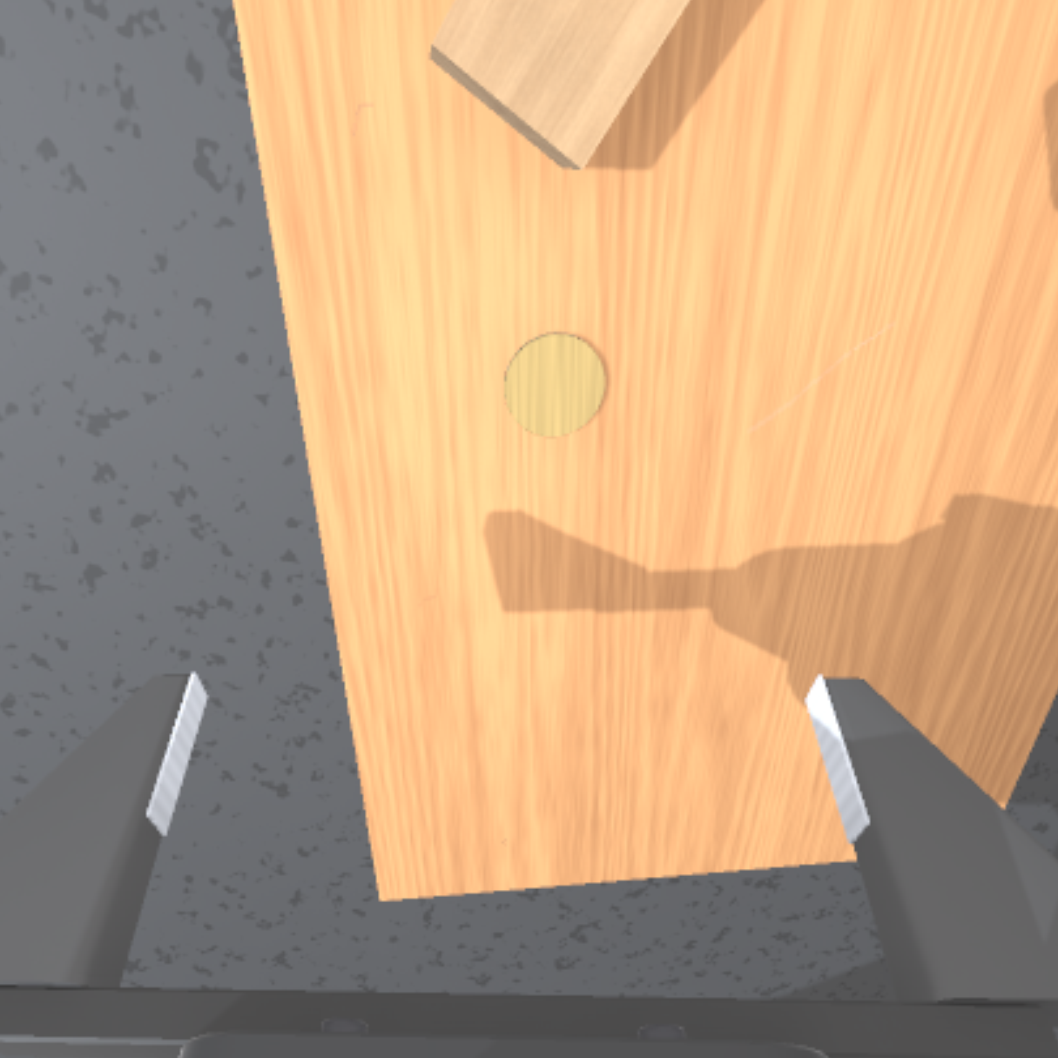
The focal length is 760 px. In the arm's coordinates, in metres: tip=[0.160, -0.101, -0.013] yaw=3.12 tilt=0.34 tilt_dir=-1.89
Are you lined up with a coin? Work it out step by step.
Coin: at (555, 385)
Spot straight below the gripper: (471, 500)
Offset right in the picture ~ 0.019 m
Offset up in the picture ~ 0.028 m
Picture right, in the arm's axes = (cos(yaw), sin(yaw)) = (cos(3.12), sin(3.12)) = (-1.000, 0.022)
Picture up, in the arm's axes = (-sin(yaw), cos(yaw)) = (-0.022, -1.000)
Move = offset right * picture right + offset up * picture up = 0.019 * (-1.000, 0.022) + 0.028 * (-0.022, -1.000) = (-0.020, -0.028) m
Target = tip + move = (0.160, -0.101) + (-0.020, -0.028) = (0.140, -0.129) m
Length of the move = sqrt((-0.020)**2 + (-0.028)**2) = 0.034 m
Lined up (within 0.02 m)? 0.034 >= 0.02, so no
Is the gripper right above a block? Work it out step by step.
Block: at (576, 9)
Spot straight below the gripper: (471, 500)
Offset right in the picture ~ 0.017 m
Offset up in the picture ~ 0.092 m
Picture right, in the arm's axes = (cos(yaw), sin(yaw)) = (cos(3.12), sin(3.12)) = (-1.000, 0.022)
Picture up, in the arm's axes = (-sin(yaw), cos(yaw)) = (-0.022, -1.000)
Move = offset right * picture right + offset up * picture up = 0.017 * (-1.000, 0.022) + 0.092 * (-0.022, -1.000) = (-0.019, -0.092) m
Target = tip + move = (0.160, -0.101) + (-0.019, -0.092) = (0.141, -0.193) m
Length of the move = sqrt((-0.019)**2 + (-0.092)**2) = 0.094 m
Lined up (within 0.02 m)? 0.094 >= 0.02, so no
